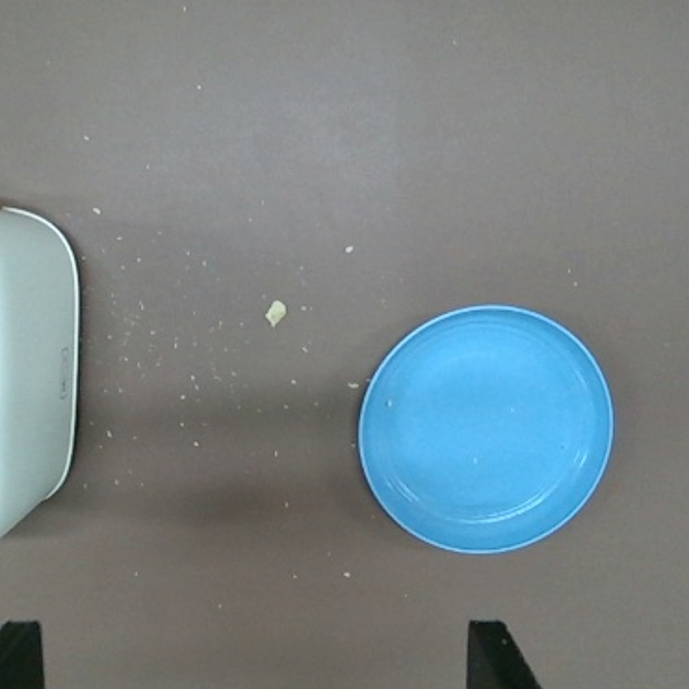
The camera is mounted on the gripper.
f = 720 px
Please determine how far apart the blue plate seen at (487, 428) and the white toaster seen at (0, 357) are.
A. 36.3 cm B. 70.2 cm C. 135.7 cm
A. 36.3 cm
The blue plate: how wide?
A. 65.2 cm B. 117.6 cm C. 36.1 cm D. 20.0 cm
D. 20.0 cm
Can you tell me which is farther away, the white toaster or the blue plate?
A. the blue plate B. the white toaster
A. the blue plate
